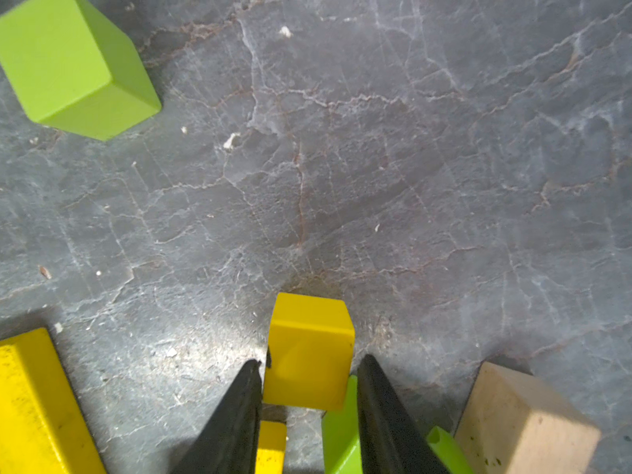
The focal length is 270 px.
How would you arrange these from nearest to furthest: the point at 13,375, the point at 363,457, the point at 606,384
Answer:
the point at 363,457 → the point at 13,375 → the point at 606,384

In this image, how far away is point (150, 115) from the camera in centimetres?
10.8

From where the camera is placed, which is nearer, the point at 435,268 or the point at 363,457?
the point at 363,457

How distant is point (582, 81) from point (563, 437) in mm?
135

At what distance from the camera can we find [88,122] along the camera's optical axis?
0.093 meters

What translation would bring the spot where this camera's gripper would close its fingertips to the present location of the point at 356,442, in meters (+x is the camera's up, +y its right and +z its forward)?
(-0.024, 0.018, 0.005)

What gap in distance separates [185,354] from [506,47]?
0.191 metres

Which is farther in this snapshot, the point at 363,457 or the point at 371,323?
the point at 371,323

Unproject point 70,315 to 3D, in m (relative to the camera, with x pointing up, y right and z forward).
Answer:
(-0.034, -0.114, 0.120)

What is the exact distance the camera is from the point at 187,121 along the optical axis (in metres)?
0.111

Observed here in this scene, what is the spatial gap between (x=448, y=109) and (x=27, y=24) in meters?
0.152

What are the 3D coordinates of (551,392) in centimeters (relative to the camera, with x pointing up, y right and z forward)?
(-6.3, 10.2, 12.1)

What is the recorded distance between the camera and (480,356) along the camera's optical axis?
132 millimetres

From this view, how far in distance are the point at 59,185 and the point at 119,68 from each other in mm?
62

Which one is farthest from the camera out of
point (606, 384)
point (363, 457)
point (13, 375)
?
point (606, 384)

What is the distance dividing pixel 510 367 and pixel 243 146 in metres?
0.159

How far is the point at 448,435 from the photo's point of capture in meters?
0.132

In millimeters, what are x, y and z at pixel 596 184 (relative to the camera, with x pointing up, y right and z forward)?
(22, 126, 123)

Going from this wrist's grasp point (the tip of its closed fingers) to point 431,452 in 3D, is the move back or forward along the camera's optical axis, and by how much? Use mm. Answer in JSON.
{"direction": "back", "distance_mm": 36}

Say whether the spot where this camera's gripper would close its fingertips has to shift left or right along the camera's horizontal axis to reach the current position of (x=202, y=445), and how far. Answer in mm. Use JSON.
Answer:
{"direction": "left", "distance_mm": 23}

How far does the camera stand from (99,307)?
0.394 ft

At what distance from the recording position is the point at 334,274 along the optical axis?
123 millimetres

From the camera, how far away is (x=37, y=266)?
0.116 metres

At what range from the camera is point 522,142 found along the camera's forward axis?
4.69 inches

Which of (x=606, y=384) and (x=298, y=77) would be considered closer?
(x=298, y=77)

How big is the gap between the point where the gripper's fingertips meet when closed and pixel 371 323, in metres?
0.043

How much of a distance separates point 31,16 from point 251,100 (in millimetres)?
71
